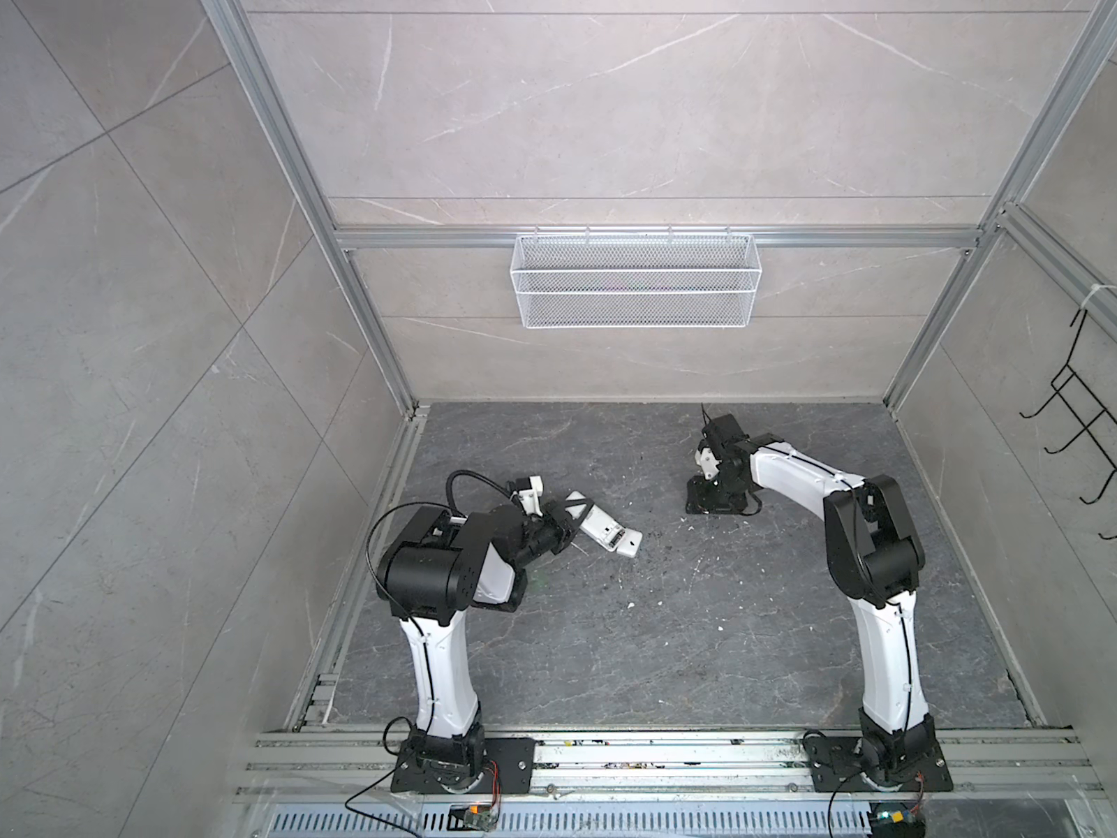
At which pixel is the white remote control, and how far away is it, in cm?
(600, 524), 94.1 cm
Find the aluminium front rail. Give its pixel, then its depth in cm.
(674, 767), 76.4 cm
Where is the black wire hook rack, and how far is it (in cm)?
(1071, 386), 78.1 cm
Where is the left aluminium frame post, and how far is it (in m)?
(281, 106), 0.777 m
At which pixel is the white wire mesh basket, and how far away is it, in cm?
(588, 277), 97.7 cm
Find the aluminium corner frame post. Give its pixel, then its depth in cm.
(1060, 114), 78.0 cm
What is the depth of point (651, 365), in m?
1.181
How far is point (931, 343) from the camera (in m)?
1.108
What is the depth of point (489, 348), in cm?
114.3
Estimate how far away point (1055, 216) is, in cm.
81.0
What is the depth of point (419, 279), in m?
1.013
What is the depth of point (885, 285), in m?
1.037
